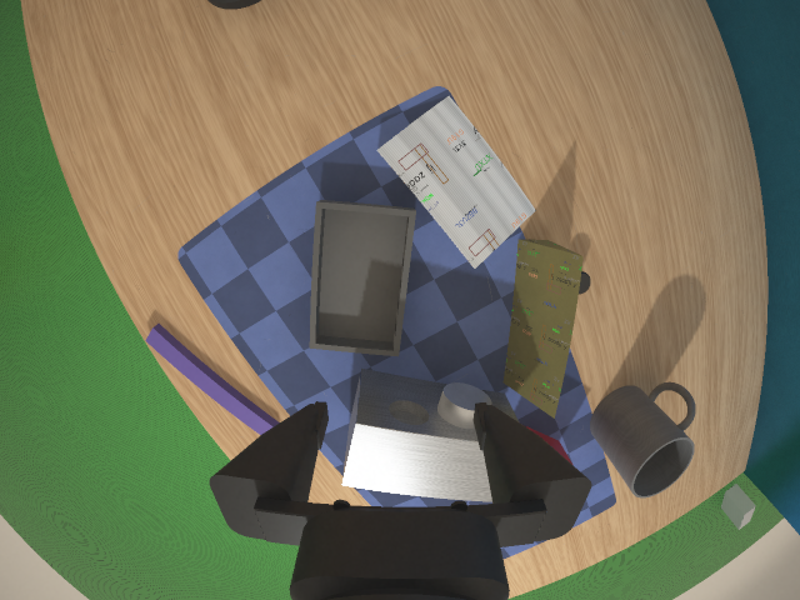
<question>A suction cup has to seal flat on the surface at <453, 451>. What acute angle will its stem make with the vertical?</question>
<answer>0°</answer>
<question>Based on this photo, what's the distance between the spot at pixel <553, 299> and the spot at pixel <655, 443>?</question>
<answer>0.192 meters</answer>
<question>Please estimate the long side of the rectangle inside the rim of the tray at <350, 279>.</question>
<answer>0.121 meters</answer>
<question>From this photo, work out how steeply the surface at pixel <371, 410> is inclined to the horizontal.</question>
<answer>90°</answer>
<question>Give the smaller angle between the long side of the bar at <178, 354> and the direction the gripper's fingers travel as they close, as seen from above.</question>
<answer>44°</answer>
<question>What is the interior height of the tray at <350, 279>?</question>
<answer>0.019 meters</answer>
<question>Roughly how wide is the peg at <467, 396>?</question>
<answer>0.046 meters</answer>
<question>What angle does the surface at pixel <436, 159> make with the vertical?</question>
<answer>75°</answer>
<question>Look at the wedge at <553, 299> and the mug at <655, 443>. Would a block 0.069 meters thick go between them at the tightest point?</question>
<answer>yes</answer>
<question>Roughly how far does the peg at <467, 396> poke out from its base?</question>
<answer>0.020 meters</answer>
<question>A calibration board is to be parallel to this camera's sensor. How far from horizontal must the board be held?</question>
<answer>19°</answer>
